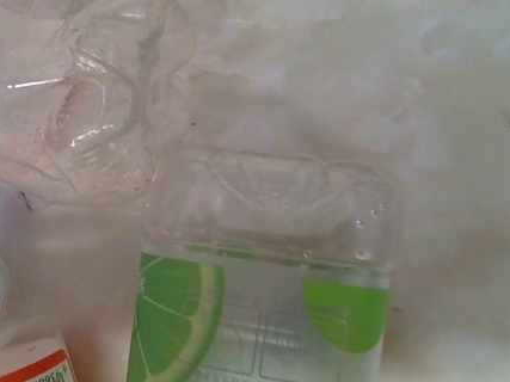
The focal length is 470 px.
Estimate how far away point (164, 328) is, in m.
0.095
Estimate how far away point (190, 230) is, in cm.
9.7
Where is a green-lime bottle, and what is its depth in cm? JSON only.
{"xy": [251, 356], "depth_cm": 9.1}
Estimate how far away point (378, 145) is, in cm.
14.4
